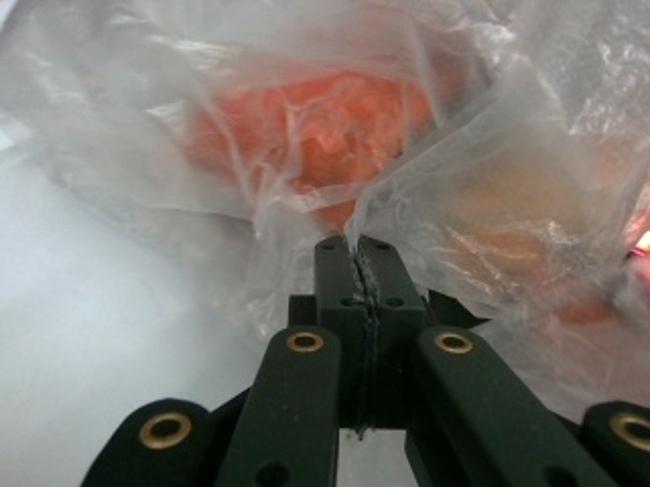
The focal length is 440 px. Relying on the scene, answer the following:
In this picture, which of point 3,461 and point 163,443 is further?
point 3,461

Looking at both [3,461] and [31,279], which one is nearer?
[3,461]

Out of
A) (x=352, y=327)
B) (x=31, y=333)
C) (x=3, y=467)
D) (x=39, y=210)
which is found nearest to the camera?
(x=352, y=327)

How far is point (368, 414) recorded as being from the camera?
0.081 m

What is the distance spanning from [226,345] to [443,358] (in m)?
0.121

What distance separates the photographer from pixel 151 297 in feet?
0.600

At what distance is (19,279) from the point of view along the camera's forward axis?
7.26 inches

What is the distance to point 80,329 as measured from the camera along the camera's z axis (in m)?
0.174

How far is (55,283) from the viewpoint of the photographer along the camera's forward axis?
184 millimetres

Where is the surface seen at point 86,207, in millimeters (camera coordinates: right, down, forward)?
(-114, -17, 206)

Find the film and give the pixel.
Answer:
(449, 161)

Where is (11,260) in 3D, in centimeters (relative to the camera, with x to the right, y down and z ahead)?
(-13.8, 0.8, 18.9)

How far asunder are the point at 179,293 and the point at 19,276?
0.071m

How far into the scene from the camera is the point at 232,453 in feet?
0.166

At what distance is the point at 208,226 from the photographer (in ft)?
0.594

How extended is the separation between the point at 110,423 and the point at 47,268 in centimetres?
7.6

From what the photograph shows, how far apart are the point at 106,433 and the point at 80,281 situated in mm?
66

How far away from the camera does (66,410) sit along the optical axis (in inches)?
6.17
